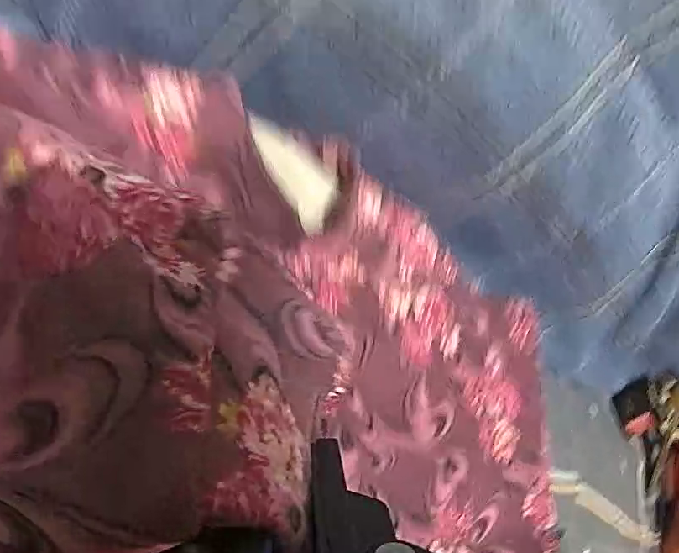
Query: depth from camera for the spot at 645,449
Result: 52.2 centimetres
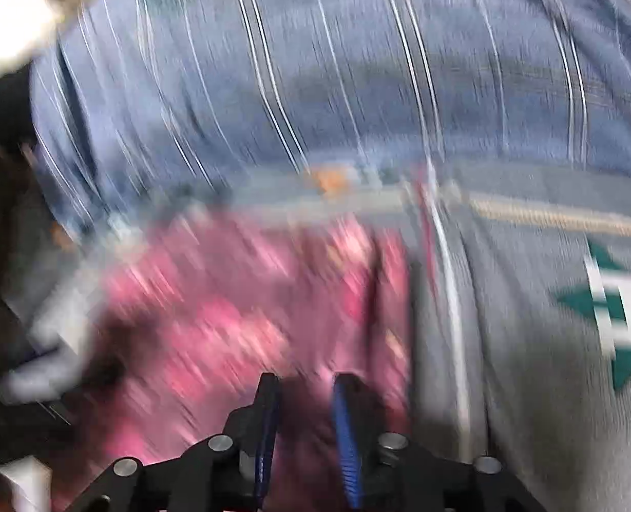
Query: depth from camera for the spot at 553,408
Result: 9.7 centimetres
